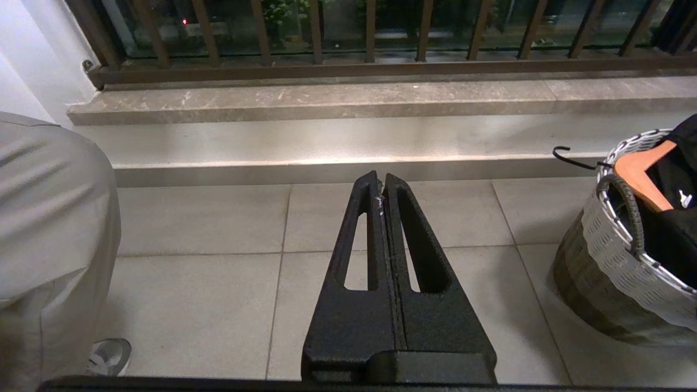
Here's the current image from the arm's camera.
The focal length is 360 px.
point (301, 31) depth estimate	0.851 m
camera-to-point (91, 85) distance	0.886 m
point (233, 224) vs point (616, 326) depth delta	0.300 m
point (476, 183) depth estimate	1.032 m
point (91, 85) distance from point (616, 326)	1.275 m
